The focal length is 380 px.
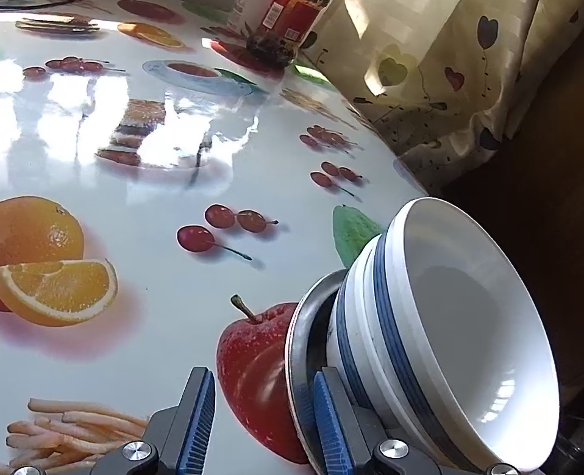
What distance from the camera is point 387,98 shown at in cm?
60.9

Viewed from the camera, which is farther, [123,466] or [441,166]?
[441,166]

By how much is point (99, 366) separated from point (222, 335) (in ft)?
0.190

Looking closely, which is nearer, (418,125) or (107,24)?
(107,24)

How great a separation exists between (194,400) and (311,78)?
1.574 feet

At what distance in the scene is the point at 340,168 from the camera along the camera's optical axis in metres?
0.332

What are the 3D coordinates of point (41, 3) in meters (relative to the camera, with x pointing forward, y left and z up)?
(0.306, 0.284, 0.295)

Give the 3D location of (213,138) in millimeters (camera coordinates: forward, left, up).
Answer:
(263, 56, 74)

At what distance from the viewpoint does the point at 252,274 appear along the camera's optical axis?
196mm

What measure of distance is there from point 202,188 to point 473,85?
64.7cm

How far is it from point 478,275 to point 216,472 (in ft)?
0.476

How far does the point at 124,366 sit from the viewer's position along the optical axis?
12.8cm

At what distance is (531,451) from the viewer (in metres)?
0.109

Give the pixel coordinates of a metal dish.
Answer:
(303, 337)

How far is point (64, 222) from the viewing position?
15.5cm

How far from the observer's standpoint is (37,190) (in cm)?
15.7

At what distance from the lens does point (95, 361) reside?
0.123 metres

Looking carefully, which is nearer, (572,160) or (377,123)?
(377,123)
